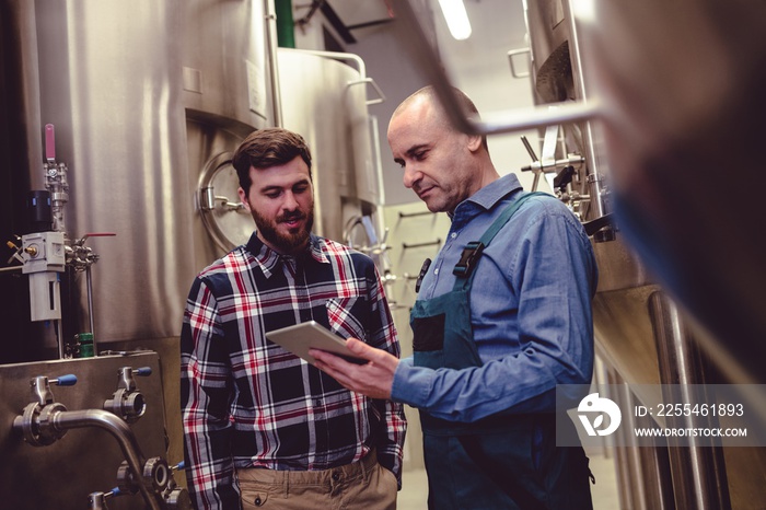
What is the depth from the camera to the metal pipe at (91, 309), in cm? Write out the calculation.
Edges: (88, 264), (94, 354)
Physical span across the view ~ 24.6 cm
Apparent span = sqrt((94 - 88)**2 + (354 - 264)**2) = 90 px
Focal length ~ 680 px
Distance = focal length * physical span / apparent span = 680 * 24.6 / 90 = 185.9 cm
